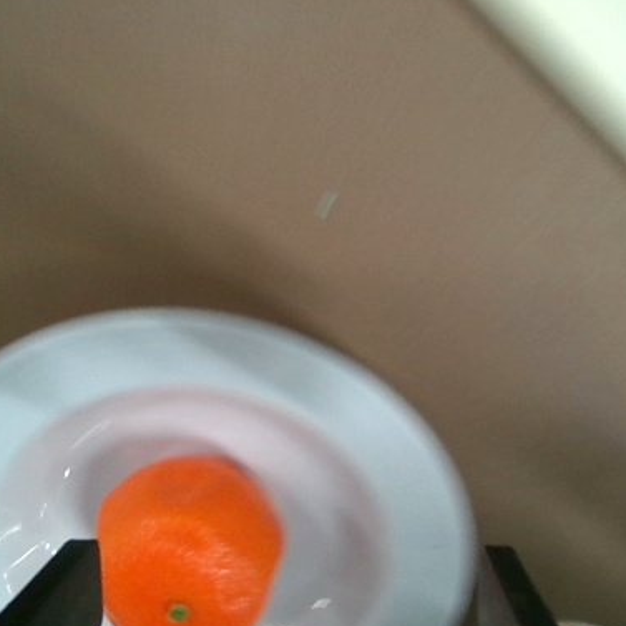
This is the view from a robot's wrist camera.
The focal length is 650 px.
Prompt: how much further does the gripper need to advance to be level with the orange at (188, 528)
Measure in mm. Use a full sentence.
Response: The forward offset of the orange at (188, 528) from the gripper's fingertips along the gripper's axis is 54 mm.

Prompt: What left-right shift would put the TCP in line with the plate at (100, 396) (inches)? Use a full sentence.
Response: I need to move sideways to line up with the plate at (100, 396), and the move is 2.9 in to the left.

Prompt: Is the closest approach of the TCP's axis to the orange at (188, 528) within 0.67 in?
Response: no

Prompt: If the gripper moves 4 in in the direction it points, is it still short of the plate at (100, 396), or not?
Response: no

